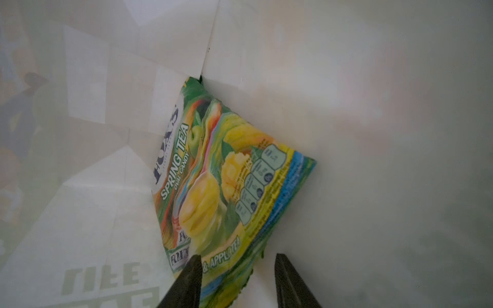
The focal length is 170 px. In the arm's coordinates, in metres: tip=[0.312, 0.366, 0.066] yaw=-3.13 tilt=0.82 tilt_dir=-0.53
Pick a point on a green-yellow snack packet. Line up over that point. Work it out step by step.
Green-yellow snack packet: pixel (221, 173)
Where the gripper would land: (235, 265)
Offset right in the picture ≈ -0.013 m
Offset up in the picture ≈ 0.045 m
Picture right, in the arm's axes = (cos(yaw), sin(yaw)) = (cos(-3.13), sin(-3.13)) = (-1.000, -0.012)
Picture up, in the arm's axes = (-sin(yaw), cos(yaw)) = (0.012, -1.000)
Move = offset right × picture right + offset up × picture up = -0.013 × (-1.000, -0.012) + 0.045 × (0.012, -1.000) = (0.014, -0.045) m
New position = tip + move = (0.312, 0.366) + (0.014, -0.045) = (0.326, 0.321) m
Distance to move = √(0.014² + (-0.045)²) = 0.047 m
Already lined up (within 0.02 m)? 0.047 ≥ 0.02, so no
